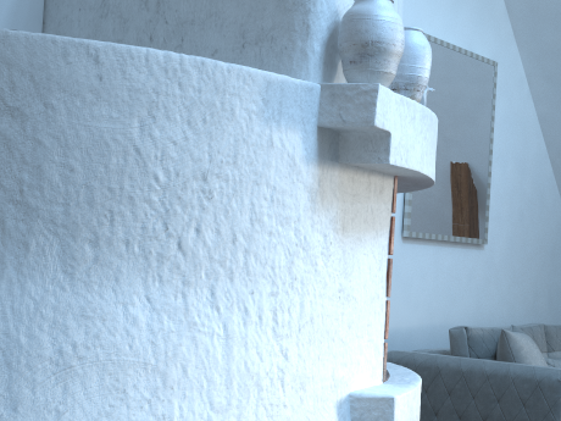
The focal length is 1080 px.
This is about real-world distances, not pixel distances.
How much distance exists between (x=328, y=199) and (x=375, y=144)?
22 centimetres

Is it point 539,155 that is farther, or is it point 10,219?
point 539,155

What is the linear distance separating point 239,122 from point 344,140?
43 cm

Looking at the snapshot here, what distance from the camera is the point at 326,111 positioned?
10.6 ft

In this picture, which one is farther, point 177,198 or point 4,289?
point 177,198

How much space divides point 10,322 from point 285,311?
801 mm

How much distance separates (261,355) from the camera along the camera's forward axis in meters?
3.03

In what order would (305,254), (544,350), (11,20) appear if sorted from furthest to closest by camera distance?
(544,350) → (11,20) → (305,254)

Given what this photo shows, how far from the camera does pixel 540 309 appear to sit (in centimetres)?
759

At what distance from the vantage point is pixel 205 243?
2961 mm

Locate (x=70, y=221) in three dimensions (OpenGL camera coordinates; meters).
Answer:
(-0.52, -0.03, -2.80)

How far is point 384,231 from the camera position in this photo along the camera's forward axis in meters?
3.64

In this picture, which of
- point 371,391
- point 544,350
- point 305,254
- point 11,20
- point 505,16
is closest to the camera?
point 305,254

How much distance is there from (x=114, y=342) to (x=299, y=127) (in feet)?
2.81

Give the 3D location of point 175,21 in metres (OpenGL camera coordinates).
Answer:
(-0.34, 0.61, -3.59)

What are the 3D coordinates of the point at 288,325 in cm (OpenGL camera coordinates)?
(2, -33, -313)

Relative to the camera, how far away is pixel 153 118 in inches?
114

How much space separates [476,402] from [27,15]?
2.75 meters

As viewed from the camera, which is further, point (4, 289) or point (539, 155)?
point (539, 155)

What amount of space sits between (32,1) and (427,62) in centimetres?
145

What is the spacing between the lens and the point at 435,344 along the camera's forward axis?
6.48 meters

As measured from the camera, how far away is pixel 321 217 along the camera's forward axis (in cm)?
327

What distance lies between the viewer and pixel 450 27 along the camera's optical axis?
257 inches
